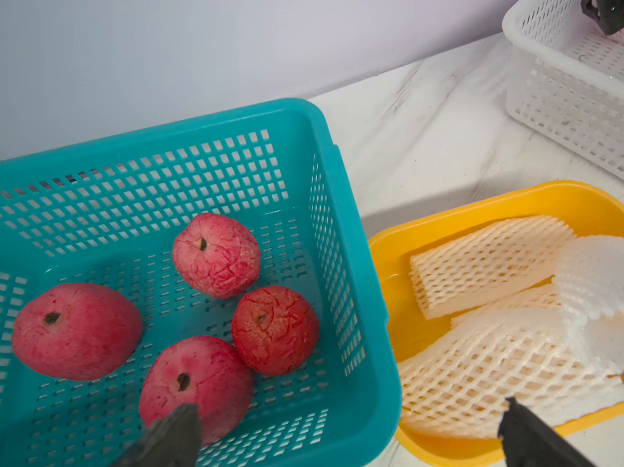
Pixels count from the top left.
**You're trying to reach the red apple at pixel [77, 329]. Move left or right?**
Left.

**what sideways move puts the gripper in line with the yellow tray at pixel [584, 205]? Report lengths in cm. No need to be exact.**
Right: 21 centimetres.

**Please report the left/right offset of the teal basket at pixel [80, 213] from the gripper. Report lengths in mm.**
Left: 258 millimetres.

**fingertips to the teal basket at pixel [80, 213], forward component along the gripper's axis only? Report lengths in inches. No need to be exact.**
8 inches.

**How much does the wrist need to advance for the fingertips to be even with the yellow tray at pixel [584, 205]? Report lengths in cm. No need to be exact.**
20 centimetres.

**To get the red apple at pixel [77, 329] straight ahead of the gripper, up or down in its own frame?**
Down.

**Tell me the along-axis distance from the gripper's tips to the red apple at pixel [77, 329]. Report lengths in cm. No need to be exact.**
11 centimetres.

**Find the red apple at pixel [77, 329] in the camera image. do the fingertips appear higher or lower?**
Lower.

